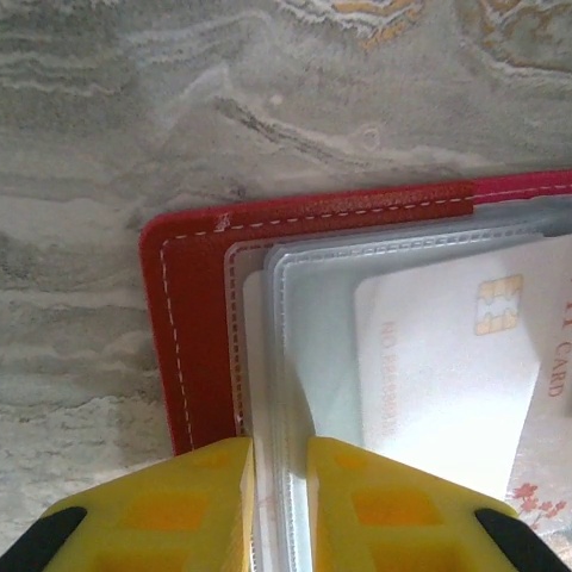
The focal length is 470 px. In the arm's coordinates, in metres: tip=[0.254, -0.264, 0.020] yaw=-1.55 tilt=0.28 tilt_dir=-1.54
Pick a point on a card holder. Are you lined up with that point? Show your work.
Card holder: at (198, 322)
Spot straight below the gripper: (278, 459)
Gap right in the picture ≈ -0.013 m
Gap up in the picture ≈ 0.032 m
Picture right, in the arm's axes = (cos(yaw), sin(yaw)) = (cos(-1.55), sin(-1.55)) = (0.021, -1.000)
Picture up, in the arm's axes = (-sin(yaw), cos(yaw)) = (1.000, 0.021)
Move = gap right × picture right + gap up × picture up = -0.013 × (0.021, -1.000) + 0.032 × (1.000, 0.021) = (0.032, 0.014) m
New position = tip + move = (0.254, -0.264) + (0.032, 0.014) = (0.286, -0.250) m
Distance to move = √(0.032² + 0.014²) = 0.035 m
Lined up (within 0.02 m)? 0.035 ≥ 0.02, so no
